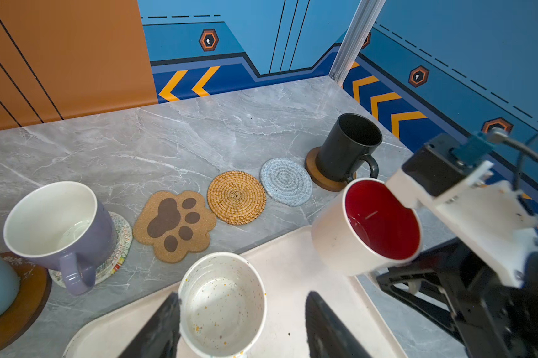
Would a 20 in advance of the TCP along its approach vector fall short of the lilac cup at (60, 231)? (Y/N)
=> N.
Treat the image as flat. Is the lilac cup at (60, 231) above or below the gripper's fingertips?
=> Above.
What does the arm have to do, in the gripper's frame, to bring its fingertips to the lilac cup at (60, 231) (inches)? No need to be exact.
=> Left by 10 in, down by 4 in and forward by 7 in.
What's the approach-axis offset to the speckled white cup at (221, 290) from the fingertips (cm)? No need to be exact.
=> 14 cm.
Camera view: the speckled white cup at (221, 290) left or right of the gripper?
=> Left.
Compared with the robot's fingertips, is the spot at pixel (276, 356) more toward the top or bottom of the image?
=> Bottom.
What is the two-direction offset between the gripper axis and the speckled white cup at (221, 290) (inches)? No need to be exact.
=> Left by 1 in and down by 7 in.
